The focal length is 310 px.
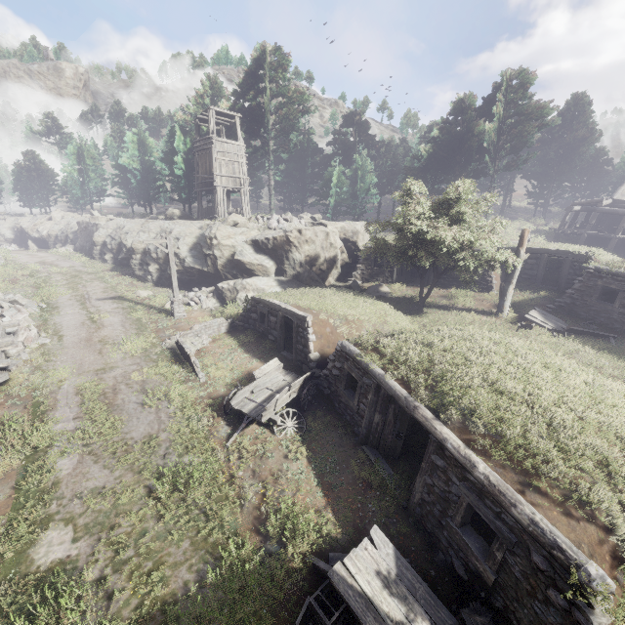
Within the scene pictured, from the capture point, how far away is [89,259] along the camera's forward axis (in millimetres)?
33250

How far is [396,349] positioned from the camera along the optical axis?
1073 cm

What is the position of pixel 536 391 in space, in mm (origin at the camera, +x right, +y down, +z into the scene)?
(5822, 2042, 8117)

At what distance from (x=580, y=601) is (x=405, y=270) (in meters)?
20.4

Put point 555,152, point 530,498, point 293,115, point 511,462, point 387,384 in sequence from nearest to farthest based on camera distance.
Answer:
point 530,498, point 511,462, point 387,384, point 293,115, point 555,152

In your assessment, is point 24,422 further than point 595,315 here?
No

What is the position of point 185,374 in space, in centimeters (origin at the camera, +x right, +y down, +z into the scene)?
(-560, 273, 1374)

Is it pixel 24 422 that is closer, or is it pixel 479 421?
pixel 479 421

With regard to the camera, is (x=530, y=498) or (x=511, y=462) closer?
(x=530, y=498)

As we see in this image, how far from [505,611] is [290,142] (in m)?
36.2

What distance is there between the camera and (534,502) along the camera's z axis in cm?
584

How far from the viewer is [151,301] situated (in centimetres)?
2128

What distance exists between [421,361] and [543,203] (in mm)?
56403

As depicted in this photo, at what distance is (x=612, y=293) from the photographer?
60.1 ft

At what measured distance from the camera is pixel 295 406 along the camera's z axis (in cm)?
1227

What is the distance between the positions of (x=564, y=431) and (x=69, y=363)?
17.6m

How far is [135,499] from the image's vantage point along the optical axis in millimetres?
8328

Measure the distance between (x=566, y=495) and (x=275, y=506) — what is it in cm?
657

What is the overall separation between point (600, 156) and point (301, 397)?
2643 inches

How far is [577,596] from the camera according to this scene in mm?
4945

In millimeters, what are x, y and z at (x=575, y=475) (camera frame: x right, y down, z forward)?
(5139, 3175, 6102)

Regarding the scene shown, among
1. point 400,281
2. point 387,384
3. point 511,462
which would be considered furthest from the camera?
point 400,281

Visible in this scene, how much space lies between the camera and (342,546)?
770 cm
